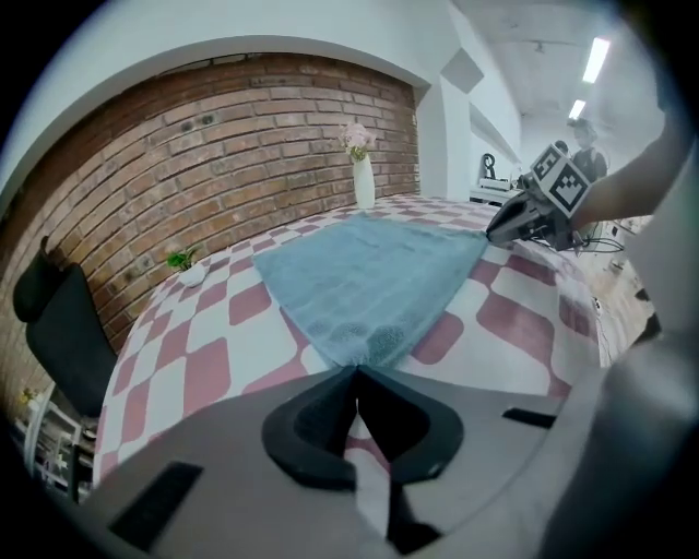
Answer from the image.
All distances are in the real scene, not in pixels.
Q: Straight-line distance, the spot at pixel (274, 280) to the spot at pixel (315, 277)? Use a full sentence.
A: Between the spot at pixel (274, 280) and the spot at pixel (315, 277), the distance is 71mm.
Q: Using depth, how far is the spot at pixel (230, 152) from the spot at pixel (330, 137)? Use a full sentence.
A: Measured in 3D, the distance from the spot at pixel (230, 152) to the spot at pixel (330, 137) is 389mm.
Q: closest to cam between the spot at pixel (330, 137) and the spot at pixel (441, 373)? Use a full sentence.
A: In the depth comparison of the spot at pixel (330, 137) and the spot at pixel (441, 373), the closer one is the spot at pixel (441, 373).
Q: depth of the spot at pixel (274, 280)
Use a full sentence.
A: Along the camera's viewing axis, the spot at pixel (274, 280) is 245mm out.
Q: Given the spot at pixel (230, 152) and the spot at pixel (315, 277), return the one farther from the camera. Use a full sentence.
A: Of the spot at pixel (230, 152) and the spot at pixel (315, 277), the camera is farther from the spot at pixel (230, 152).
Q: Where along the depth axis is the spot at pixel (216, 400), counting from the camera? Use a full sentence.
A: The distance between the lens and the spot at pixel (216, 400) is 104mm.
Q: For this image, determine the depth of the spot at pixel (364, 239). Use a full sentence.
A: The spot at pixel (364, 239) appears at a camera distance of 311mm.
